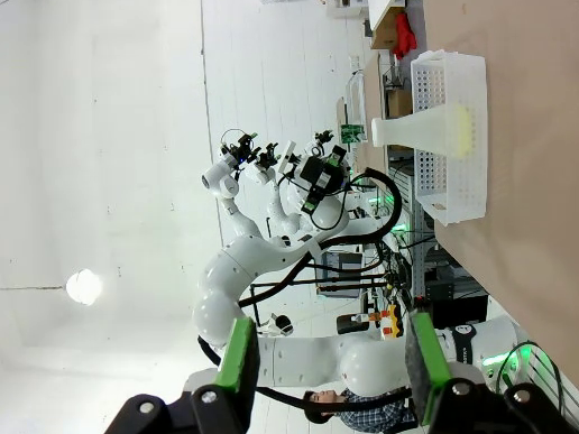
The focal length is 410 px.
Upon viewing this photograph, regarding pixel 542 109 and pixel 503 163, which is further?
pixel 503 163

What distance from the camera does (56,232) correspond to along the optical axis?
464.8cm

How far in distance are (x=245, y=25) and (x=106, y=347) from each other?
13.317ft

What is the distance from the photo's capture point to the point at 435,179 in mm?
810

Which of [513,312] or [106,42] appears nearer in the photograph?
[513,312]

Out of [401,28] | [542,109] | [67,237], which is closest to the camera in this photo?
[542,109]

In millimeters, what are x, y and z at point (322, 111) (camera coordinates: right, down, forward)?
(360, -1177, 4442)

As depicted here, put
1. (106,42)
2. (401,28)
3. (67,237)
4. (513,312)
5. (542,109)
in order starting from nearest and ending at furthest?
(542,109) → (513,312) → (401,28) → (106,42) → (67,237)

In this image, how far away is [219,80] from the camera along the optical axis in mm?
4324

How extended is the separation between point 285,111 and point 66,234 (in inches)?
122.64

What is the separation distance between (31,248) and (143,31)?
3.014 m

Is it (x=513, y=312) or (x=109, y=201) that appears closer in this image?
(x=513, y=312)

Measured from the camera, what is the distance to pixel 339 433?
2937 millimetres

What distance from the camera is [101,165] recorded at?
449.4cm

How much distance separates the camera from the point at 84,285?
4.353 m

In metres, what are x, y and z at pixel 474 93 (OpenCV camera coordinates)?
(0.287, -0.196, 0.576)

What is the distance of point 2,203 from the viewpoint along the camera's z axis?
4272 millimetres

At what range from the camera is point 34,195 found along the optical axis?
4.517 meters

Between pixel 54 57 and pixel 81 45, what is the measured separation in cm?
40.1

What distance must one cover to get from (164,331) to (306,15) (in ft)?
13.278

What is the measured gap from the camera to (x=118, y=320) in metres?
4.909

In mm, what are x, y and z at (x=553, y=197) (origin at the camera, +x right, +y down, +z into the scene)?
(315, -25, 417)

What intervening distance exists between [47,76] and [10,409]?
3877mm
